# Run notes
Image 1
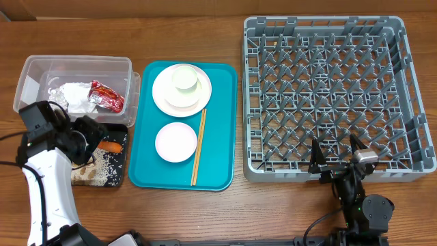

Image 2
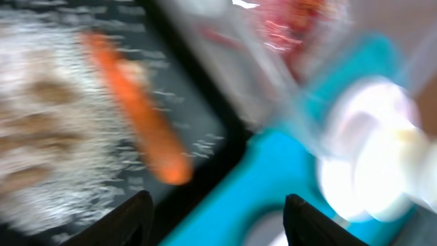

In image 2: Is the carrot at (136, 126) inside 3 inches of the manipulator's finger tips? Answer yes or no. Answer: no
